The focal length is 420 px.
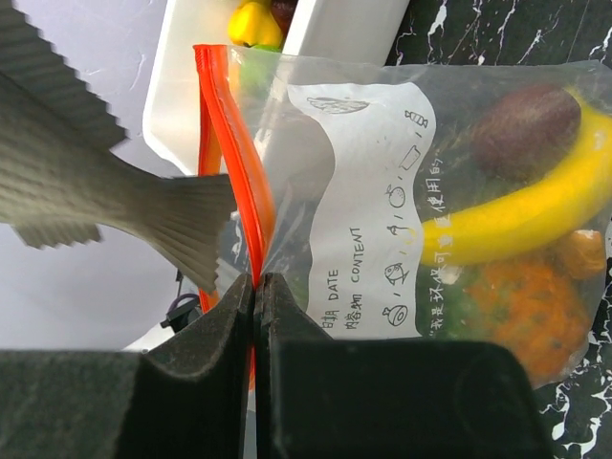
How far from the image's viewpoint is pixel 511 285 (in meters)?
0.23

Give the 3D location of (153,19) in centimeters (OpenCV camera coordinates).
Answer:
(-23.7, -32.6, 62.8)

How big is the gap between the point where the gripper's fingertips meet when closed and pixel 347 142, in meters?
0.07

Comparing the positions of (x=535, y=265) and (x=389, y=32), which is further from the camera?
(x=389, y=32)

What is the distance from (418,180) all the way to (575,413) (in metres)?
0.25

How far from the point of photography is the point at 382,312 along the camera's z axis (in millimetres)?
177

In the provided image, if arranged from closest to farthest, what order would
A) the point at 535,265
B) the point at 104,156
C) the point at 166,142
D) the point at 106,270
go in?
the point at 104,156, the point at 535,265, the point at 166,142, the point at 106,270

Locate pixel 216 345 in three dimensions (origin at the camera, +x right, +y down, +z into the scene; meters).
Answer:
(-0.018, 0.023, 0.082)

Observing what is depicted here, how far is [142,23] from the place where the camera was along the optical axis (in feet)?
2.03

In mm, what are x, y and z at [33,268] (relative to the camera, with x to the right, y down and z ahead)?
(-431, 61, 625)

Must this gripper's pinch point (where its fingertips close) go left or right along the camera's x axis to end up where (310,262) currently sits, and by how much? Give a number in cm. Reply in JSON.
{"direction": "right", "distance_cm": 1.9}

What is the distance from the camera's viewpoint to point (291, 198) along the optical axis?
15.2 centimetres

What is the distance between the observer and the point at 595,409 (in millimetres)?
300

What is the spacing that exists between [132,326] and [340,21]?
650mm

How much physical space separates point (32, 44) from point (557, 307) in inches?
11.29

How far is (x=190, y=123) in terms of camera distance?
24.33 inches

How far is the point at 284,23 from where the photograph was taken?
545mm

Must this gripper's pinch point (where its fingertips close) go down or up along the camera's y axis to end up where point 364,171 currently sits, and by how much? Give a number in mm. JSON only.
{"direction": "up", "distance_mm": 42}

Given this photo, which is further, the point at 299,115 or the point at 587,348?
the point at 587,348

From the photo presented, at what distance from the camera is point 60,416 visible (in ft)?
0.10

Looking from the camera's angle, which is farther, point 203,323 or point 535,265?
point 535,265

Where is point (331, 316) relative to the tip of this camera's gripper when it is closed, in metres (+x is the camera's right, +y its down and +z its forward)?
(0.028, 0.016, 0.017)

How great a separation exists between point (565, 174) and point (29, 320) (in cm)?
74.3

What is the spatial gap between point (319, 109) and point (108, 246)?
634mm

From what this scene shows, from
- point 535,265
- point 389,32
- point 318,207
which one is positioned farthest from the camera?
point 389,32

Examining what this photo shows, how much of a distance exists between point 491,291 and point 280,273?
0.436 feet

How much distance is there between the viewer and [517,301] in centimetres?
23.8
